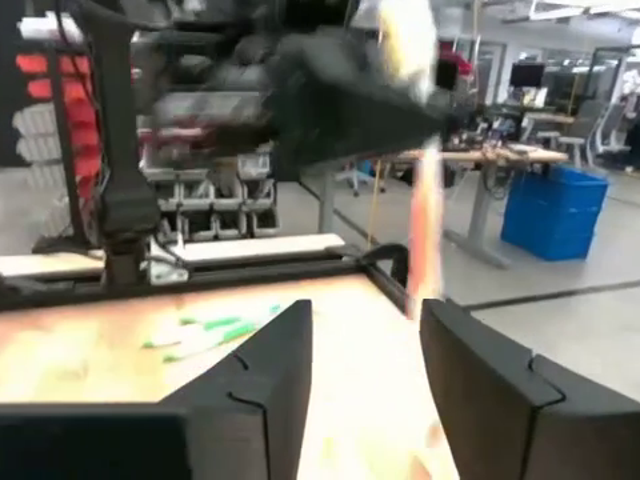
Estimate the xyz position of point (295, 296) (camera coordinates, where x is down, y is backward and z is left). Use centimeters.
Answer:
(8.4, -63.2, 3.6)

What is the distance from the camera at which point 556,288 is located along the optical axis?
8.397 ft

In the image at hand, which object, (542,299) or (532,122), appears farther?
(532,122)

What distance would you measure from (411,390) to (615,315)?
2.383 m

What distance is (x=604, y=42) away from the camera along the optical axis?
5171 mm

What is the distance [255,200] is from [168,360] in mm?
1862

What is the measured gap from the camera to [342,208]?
375.4 centimetres

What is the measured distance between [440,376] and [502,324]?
7.472 ft

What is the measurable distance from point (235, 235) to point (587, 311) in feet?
6.475

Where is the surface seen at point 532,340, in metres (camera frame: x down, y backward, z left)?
(0.484, -2.029, -1.023)

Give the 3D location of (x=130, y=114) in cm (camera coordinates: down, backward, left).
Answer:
(-15.2, -51.6, 22.9)

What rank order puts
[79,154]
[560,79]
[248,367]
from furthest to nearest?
1. [560,79]
2. [79,154]
3. [248,367]

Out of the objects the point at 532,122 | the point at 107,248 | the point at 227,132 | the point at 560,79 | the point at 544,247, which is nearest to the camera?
the point at 227,132

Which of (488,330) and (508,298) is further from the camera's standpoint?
(508,298)

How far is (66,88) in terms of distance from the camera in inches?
86.48

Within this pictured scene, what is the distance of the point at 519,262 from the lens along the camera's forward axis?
115.35 inches

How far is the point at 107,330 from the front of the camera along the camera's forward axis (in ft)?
1.739

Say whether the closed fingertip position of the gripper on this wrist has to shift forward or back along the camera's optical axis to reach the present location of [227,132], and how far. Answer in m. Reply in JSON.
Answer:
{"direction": "forward", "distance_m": 0.093}

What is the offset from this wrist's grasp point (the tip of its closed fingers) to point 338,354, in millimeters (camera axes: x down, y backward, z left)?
(117, -401, -10)

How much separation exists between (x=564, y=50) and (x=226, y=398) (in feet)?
21.282

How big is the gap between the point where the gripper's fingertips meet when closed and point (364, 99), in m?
0.109

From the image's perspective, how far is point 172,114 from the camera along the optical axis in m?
0.187

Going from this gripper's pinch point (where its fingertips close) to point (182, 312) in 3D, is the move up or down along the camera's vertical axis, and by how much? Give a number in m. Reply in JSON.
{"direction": "down", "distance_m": 0.079}

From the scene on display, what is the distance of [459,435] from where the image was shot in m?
0.081

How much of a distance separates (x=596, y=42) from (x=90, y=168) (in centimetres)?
585.0

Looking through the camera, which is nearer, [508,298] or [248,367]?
[248,367]

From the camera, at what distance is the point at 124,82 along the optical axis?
1.641 feet
